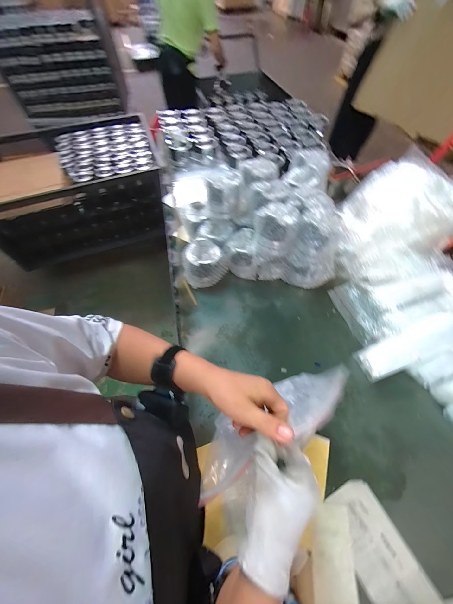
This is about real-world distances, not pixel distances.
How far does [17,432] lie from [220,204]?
0.68m

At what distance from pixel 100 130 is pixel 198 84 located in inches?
35.60

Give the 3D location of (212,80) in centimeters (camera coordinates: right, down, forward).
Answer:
(-11.3, -178.0, 186.1)

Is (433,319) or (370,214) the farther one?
(370,214)

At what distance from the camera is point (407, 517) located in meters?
0.44

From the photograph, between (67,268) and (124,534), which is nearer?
(124,534)

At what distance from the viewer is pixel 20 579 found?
12.4 centimetres

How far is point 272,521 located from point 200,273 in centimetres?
56.1

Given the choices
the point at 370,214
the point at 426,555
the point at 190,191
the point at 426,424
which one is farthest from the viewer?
the point at 190,191

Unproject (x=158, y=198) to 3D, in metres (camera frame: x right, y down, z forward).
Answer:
(-0.436, -0.658, 1.480)

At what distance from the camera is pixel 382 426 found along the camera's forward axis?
0.53m

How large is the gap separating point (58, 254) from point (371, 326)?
1.86 meters

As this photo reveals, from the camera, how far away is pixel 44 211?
1390mm

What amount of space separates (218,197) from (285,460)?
0.66 m

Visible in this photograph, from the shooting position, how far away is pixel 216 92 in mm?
1937

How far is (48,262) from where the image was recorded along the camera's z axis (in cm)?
159.8

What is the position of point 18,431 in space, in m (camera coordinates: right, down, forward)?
(-0.141, 0.088, 0.158)

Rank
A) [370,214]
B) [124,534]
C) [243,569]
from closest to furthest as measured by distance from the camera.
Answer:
[124,534]
[243,569]
[370,214]

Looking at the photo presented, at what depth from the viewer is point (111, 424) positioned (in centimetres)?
20.7

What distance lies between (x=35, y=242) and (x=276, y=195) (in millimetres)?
1600

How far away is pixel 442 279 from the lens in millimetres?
639

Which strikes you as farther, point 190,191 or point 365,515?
point 190,191

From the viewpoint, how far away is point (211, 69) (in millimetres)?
1818
